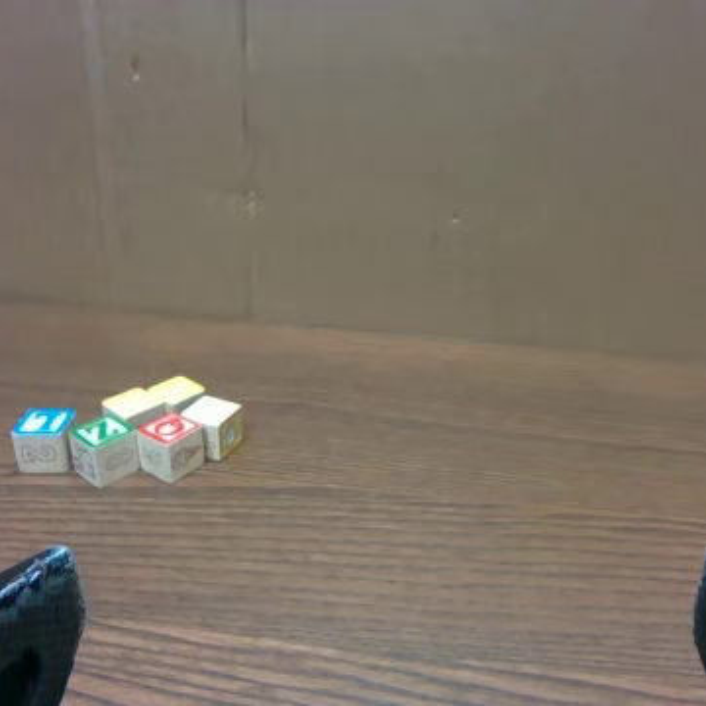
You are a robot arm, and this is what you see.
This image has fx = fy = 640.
[request] How far does the pale cube at pixel <40, 432> sit from the gripper fingertips in cm? Digits only.
[reply] 36.9
